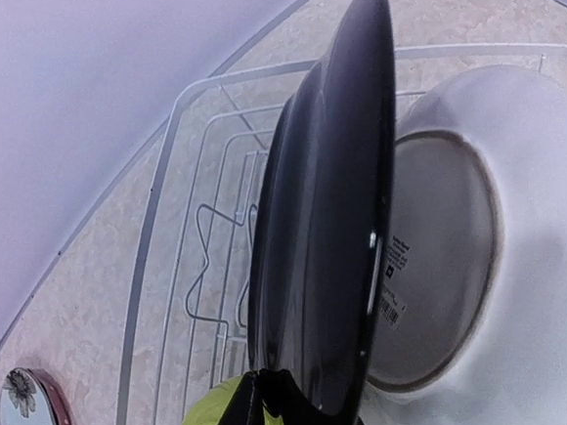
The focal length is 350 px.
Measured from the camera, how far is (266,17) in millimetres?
446

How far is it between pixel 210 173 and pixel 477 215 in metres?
0.303

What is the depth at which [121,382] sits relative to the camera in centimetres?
32.6

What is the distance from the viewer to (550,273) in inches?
3.26

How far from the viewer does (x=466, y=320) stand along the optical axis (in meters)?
0.103

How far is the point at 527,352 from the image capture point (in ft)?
0.265

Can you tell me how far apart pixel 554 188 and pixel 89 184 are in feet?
1.681

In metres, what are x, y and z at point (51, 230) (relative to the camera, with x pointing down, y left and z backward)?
(0.027, 0.351, -0.441)

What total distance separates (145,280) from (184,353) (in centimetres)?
9.6

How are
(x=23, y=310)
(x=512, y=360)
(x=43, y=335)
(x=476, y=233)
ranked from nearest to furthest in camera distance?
(x=512, y=360) < (x=476, y=233) < (x=43, y=335) < (x=23, y=310)

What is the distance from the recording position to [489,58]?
291mm

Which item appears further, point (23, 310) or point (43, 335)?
point (23, 310)

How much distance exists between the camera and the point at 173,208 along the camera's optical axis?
1.231 feet

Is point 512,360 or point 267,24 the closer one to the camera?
point 512,360

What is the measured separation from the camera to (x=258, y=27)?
0.451m

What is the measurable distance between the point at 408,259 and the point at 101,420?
39.6 cm

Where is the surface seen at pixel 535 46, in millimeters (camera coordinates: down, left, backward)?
(-180, -273, -274)
